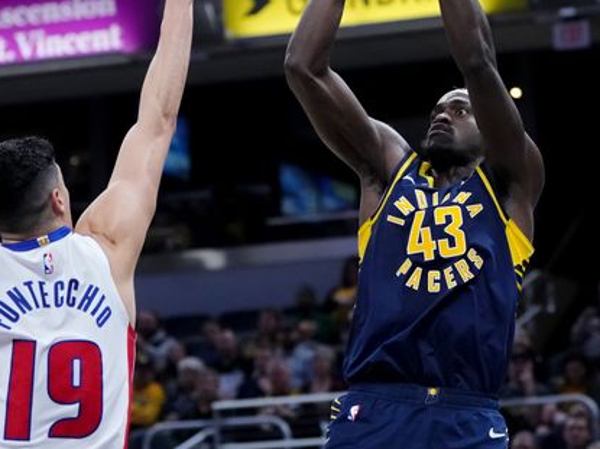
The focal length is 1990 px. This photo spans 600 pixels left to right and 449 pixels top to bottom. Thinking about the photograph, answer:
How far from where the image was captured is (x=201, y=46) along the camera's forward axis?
796 inches

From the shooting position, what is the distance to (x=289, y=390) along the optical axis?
16.5 m

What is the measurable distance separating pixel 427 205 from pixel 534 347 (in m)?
13.0

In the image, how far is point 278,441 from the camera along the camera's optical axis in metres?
16.1

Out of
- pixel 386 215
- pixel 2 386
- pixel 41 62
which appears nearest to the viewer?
pixel 2 386

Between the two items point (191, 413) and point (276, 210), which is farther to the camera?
point (276, 210)

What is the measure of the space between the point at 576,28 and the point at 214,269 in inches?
207

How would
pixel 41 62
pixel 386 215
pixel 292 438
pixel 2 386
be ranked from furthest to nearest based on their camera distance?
pixel 41 62 → pixel 292 438 → pixel 386 215 → pixel 2 386

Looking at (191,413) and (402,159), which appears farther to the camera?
(191,413)

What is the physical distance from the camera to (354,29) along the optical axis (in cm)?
1940

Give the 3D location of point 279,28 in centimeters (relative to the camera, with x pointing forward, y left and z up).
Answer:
(1951, 20, 193)

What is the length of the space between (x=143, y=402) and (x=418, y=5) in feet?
15.7

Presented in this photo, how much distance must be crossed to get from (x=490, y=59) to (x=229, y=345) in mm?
11734

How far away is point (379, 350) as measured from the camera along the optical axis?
6172mm

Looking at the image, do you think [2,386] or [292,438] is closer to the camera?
[2,386]

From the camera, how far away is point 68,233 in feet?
18.0

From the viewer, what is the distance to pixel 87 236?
552cm

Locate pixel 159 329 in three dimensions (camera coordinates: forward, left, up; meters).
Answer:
(18.94, 1.33, -1.00)

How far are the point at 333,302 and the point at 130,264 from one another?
1329 cm

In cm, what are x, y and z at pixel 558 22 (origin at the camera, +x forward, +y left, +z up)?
(1980, -257, 201)

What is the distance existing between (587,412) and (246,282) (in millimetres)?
8514

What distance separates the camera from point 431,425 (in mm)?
6058

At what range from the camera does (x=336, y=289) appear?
19403 millimetres
